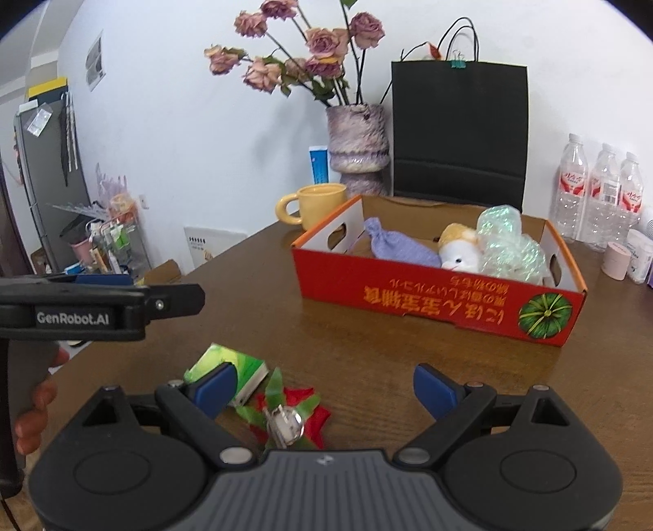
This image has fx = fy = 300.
Q: For my depth test, please say which of the green tissue pack at (244, 367) and the red cardboard box at (433, 304) is the farther object. Answer in JSON.
A: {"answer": "red cardboard box"}
Q: Tell me how much more distant the surface at (201, 123) is than the black paper bag at (459, 131). Measure in inches. A rough figure will do. Answer in JSON.
A: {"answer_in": 18}
Q: What's the z-distance of the yellow mug at (316, 204) from the camera? Measure in inches. A rough figure will do. Answer in JSON.
A: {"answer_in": 21}
Q: So how far away from us is the plush toy at (459, 248) in this picture? Measure in inches. A rough figure will do. Answer in JSON.
A: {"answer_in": 14}
Q: The purple pouch at (402, 247) or the surface at (538, 360), which one's closer? Answer in JSON.
A: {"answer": "surface at (538, 360)"}
